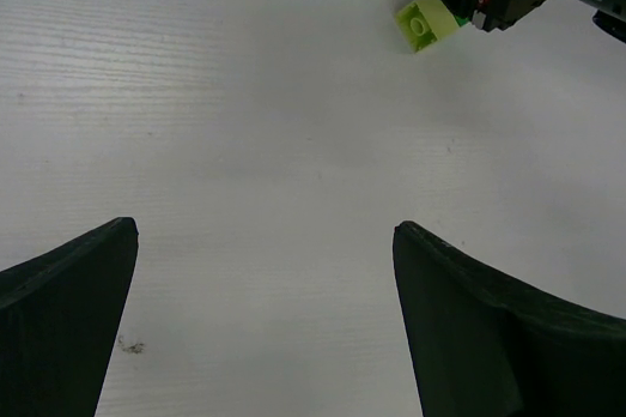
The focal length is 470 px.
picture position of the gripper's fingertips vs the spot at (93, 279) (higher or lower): higher
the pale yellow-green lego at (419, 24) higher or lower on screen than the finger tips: higher
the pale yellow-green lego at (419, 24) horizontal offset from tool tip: 10.1 cm to the right
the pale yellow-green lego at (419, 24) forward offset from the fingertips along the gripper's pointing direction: 20.2 cm
